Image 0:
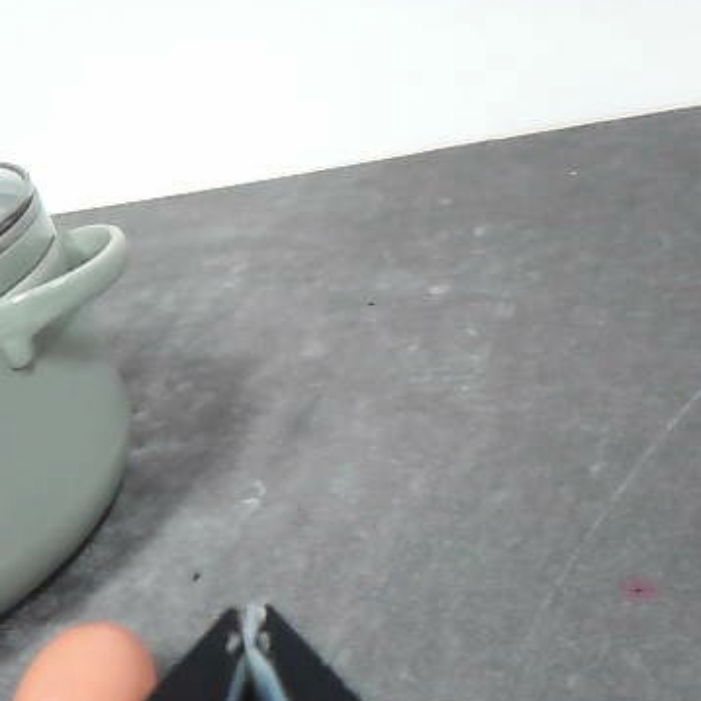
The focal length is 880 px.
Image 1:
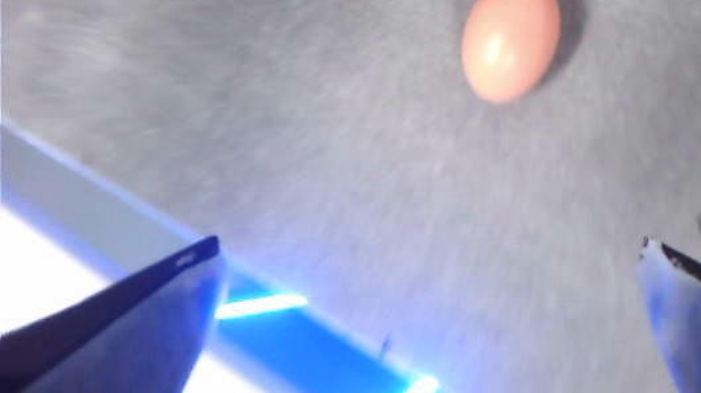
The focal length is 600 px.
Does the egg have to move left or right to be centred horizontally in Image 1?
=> left
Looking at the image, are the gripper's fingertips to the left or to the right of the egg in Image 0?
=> right
